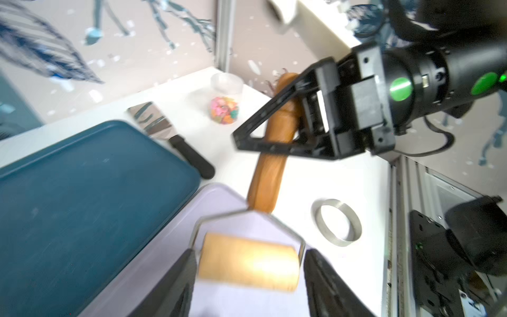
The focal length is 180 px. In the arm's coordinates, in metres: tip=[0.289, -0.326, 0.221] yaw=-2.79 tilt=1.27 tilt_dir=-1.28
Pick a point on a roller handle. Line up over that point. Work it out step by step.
Roller handle: at (267, 176)
Going straight down, the gripper lands at: (222, 312)
Gap right in the image ≈ 0.017 m
Gap up in the image ≈ 0.065 m
Image right, in the arm's axes = (cos(yaw), sin(yaw)) = (cos(-2.79), sin(-2.79)) = (-0.939, -0.344)
Image up, in the arm's axes = (-sin(yaw), cos(yaw)) = (0.344, -0.939)
Move = gap right * image right + gap up * image up = 0.017 * (-0.939, -0.344) + 0.065 * (0.344, -0.939) = (0.006, -0.067) m
New position = tip + move = (0.289, -0.326) + (0.006, -0.067) = (0.295, -0.393) m
Length of the move = sqrt(0.006^2 + (-0.067)^2) = 0.067 m
Lined up to begin with (within 0.02 m)? 0.067 >= 0.02, so no
